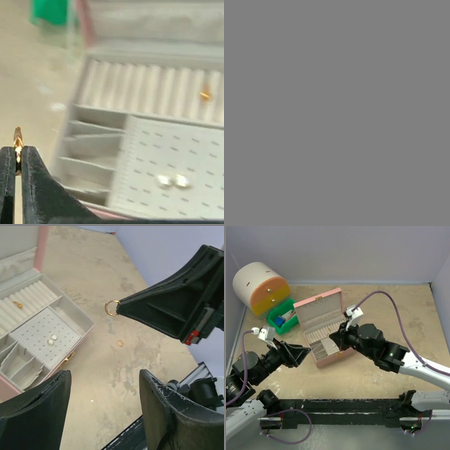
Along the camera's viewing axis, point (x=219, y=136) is 35.7 centimetres out.
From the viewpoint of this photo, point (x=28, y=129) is 47.7 centimetres away.
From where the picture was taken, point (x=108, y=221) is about 3.5 centimetres away.
